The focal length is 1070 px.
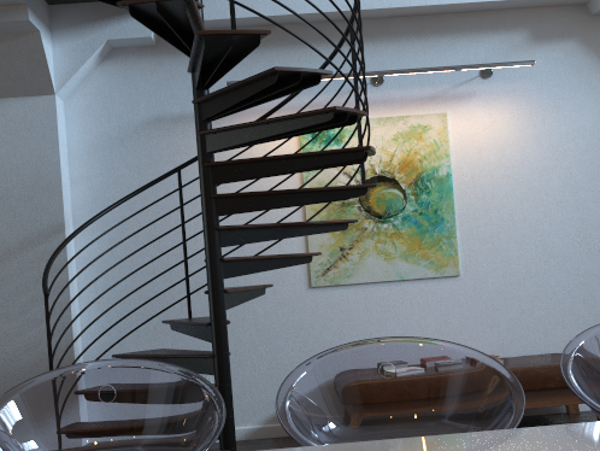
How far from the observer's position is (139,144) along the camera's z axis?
779 centimetres

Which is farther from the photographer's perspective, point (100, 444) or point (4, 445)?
point (100, 444)

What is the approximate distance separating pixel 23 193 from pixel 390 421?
548 centimetres

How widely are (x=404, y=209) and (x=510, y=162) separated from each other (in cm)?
86

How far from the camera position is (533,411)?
7769mm

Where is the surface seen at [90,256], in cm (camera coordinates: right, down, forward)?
(-151, 22, 774)

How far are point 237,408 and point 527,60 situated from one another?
3243mm

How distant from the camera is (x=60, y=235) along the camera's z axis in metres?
7.44

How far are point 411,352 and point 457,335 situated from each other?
540 centimetres

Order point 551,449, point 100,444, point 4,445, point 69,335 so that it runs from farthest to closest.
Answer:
point 69,335
point 100,444
point 4,445
point 551,449

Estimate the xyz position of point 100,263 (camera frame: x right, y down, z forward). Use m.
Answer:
(-1.44, 0.28, 7.74)

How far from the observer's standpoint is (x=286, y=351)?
305 inches

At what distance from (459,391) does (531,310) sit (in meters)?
5.57

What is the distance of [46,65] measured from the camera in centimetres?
731

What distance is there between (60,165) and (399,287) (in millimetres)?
2562

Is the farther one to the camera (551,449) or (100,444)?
(100,444)

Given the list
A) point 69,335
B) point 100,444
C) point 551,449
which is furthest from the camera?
point 69,335

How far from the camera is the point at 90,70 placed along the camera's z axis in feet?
25.4

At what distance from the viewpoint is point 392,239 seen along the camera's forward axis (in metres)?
7.79

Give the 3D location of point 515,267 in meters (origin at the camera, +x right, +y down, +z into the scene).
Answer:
(1.58, 0.31, 7.82)

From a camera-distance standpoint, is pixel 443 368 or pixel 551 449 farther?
pixel 443 368

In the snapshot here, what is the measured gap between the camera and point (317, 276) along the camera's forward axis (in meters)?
7.77

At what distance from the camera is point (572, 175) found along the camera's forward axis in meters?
7.86
